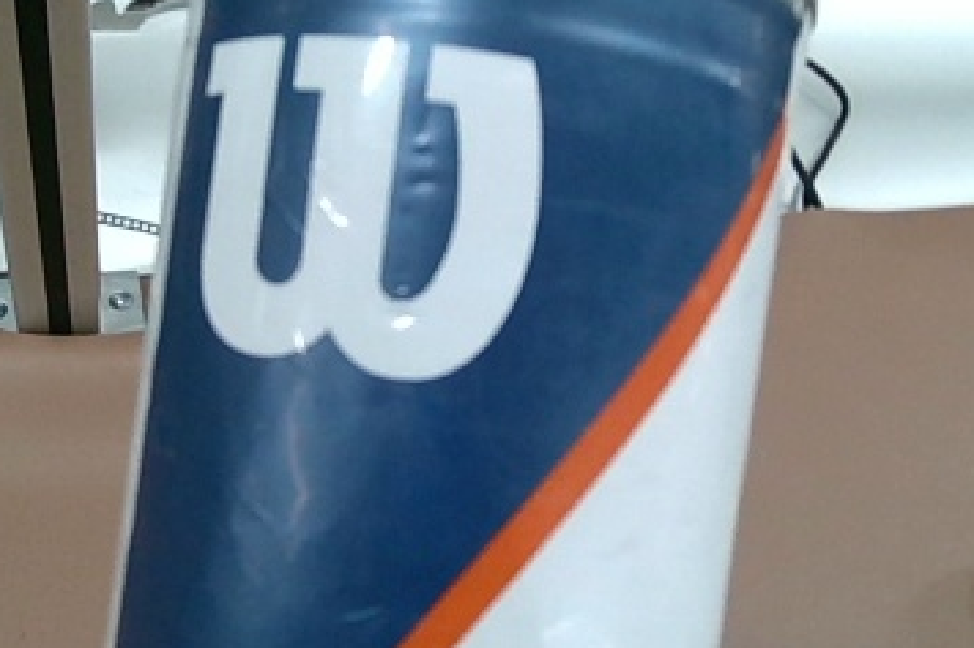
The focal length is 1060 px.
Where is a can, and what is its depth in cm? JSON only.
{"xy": [466, 258], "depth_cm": 9.4}
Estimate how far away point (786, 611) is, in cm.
53.6
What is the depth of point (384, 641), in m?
0.095
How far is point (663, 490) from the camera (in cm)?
10.2
